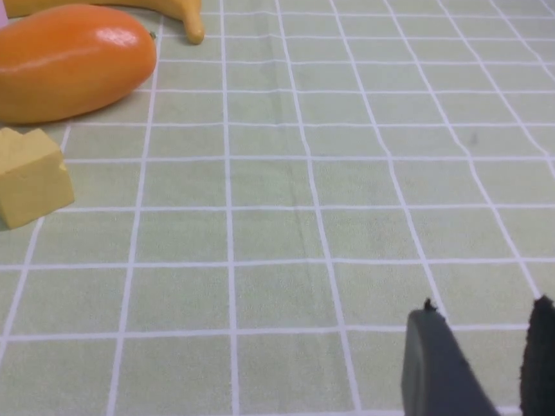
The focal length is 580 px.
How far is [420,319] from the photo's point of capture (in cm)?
10.6

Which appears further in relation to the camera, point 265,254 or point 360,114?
point 360,114

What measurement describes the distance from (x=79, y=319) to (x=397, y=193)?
0.581ft

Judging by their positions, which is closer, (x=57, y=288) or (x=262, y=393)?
(x=262, y=393)

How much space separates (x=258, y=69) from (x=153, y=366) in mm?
243

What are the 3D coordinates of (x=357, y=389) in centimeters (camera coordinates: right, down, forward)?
(3.2, 7.3, 23.5)

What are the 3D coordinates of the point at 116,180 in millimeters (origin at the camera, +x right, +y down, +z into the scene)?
(-89, -15, 318)

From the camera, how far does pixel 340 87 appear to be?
400 mm

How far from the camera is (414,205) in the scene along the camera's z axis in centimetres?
31.7

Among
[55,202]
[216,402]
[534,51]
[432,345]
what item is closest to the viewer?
[432,345]

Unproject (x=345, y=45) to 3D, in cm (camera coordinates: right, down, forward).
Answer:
(5.1, -12.2, 44.3)

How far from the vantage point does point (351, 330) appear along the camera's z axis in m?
0.255

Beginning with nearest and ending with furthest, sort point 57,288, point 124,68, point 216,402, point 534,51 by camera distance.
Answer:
point 216,402 → point 57,288 → point 124,68 → point 534,51

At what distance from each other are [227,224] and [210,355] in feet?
0.254

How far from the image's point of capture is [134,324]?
0.822ft

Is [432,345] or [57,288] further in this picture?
[57,288]

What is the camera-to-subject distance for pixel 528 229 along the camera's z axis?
30.8 cm

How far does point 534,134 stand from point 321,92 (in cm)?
13.5

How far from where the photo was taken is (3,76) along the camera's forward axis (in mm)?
321

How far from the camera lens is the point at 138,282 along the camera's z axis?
26.8 cm

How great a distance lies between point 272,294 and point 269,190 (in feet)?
0.236

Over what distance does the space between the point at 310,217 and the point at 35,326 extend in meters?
0.142

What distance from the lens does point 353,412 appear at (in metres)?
0.227
